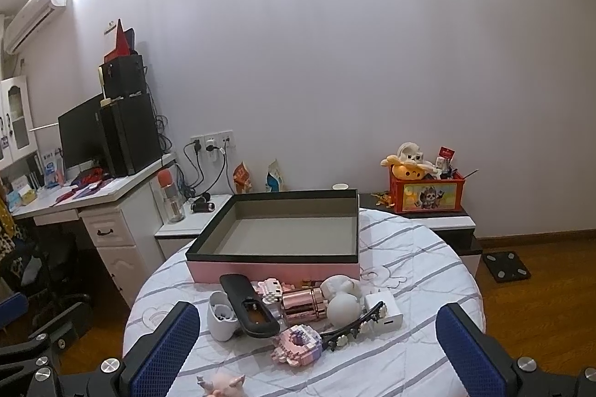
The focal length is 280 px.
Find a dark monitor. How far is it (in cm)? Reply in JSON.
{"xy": [80, 141], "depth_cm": 123.8}
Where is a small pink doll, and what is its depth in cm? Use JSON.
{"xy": [223, 389], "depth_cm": 24.9}
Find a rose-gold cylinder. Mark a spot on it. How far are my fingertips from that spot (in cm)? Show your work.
Where the fingertips would meet: at (318, 303), depth ≈ 12.9 cm
Rose-gold cylinder: at (302, 305), depth ≈ 35.7 cm
Ahead = object depth − fingertip depth = 35.7 − 12.9 = 22.8 cm
Right of the fingertips ≈ -1.9 cm
Down from the fingertips ≈ 6.7 cm
Distance = √(ahead² + right² + down²) = √(22.8² + (-1.9)² + 6.7²) = 23.8 cm
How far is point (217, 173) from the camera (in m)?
1.461
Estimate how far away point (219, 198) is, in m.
1.480
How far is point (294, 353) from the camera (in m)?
0.301
